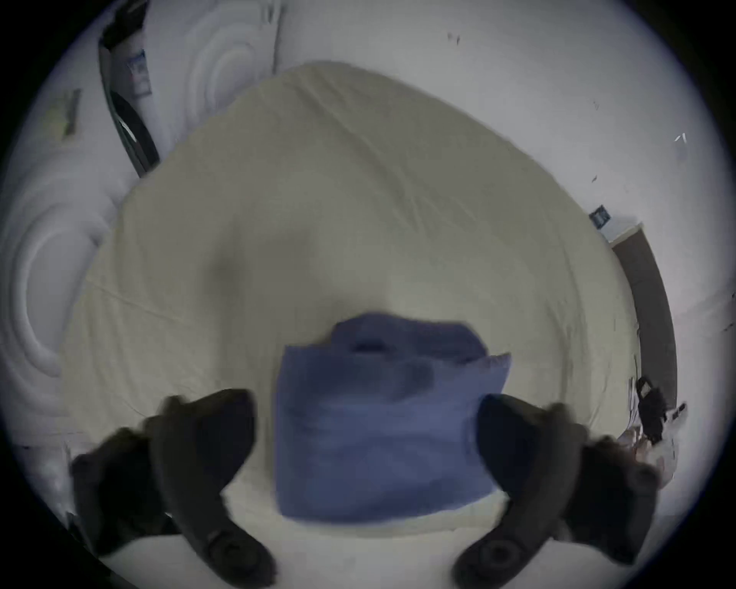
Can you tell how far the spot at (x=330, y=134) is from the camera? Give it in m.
roughly 0.274m
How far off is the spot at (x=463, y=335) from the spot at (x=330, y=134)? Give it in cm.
roughly 34.0cm
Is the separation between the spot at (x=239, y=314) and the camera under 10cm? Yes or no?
no
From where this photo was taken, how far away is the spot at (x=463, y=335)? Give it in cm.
roughly 22.2cm
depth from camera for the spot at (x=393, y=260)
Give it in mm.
roughly 227mm
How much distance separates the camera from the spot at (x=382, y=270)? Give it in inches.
roughly 8.7in
